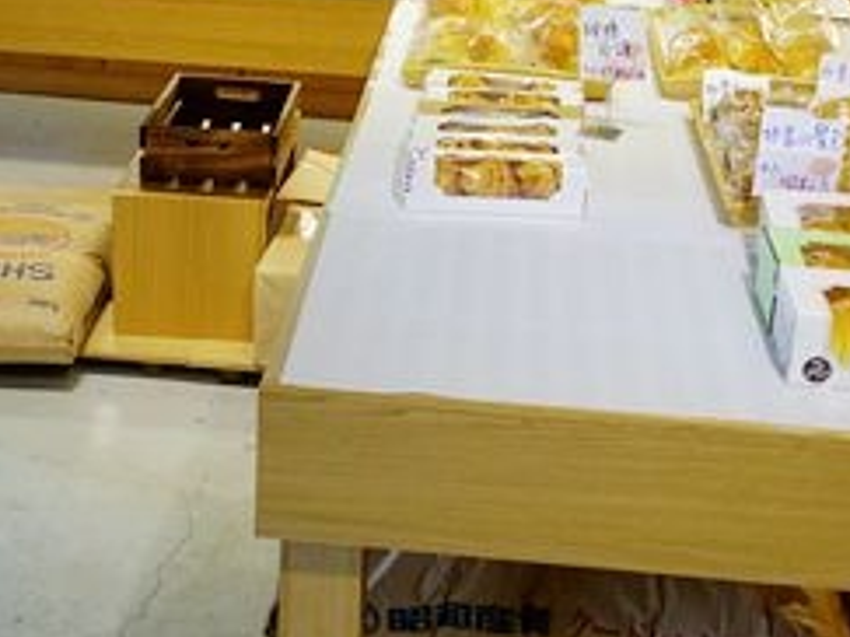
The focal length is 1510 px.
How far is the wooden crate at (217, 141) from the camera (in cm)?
316.2
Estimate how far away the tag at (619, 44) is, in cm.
211.3
